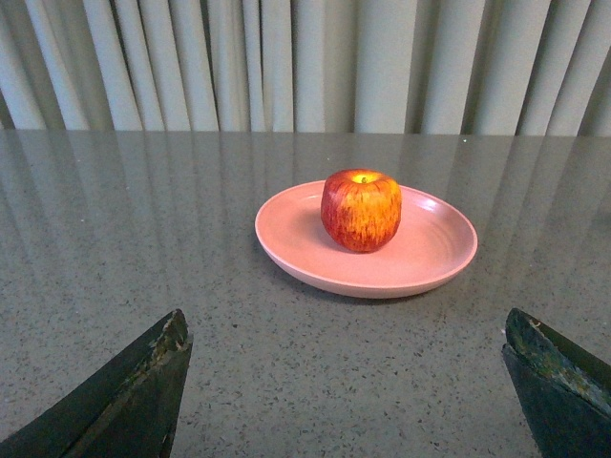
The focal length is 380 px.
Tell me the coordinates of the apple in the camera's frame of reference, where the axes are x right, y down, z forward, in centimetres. 4.5, -2.9, 30.8
